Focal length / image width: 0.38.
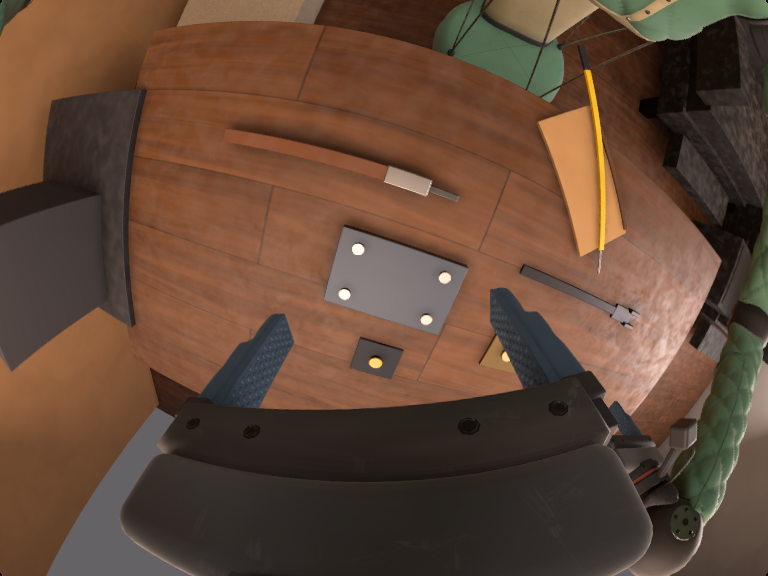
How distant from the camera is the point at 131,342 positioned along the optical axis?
61.6 cm

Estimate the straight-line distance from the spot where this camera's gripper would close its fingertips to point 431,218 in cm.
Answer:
34.2

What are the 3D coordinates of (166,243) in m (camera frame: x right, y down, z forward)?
(-0.469, -0.096, 0.493)

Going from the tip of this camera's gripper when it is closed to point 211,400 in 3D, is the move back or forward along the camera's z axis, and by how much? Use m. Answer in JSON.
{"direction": "back", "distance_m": 0.064}

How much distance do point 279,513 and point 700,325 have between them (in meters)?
2.492

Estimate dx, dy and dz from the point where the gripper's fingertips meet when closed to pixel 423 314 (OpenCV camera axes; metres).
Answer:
(0.069, 0.031, 0.352)

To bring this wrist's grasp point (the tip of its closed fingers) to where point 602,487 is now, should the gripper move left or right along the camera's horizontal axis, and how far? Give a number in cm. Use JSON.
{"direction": "right", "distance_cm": 3.6}

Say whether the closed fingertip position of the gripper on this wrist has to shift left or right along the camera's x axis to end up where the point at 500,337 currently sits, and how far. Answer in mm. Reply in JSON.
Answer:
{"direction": "right", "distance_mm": 54}

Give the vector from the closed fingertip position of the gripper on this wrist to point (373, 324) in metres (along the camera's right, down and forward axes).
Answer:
(-0.021, 0.053, 0.388)

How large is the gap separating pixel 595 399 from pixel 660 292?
0.751 meters

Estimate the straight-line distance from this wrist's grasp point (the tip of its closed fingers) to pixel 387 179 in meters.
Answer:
0.317

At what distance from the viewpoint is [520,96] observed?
366mm

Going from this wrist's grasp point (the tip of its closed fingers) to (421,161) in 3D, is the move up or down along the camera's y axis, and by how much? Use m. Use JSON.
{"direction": "up", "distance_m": 0.216}

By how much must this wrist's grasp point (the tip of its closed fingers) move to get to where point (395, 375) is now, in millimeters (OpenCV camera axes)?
(23, 168, 434)

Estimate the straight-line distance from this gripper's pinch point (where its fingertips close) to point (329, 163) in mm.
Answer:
340

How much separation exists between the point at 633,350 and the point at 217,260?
101.2 centimetres

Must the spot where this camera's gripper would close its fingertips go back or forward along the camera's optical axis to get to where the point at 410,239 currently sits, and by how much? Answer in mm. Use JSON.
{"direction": "forward", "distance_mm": 322}

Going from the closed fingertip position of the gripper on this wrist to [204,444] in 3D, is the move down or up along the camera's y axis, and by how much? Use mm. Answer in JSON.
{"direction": "down", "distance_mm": 23}

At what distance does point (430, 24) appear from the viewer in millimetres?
853

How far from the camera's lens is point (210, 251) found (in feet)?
1.630
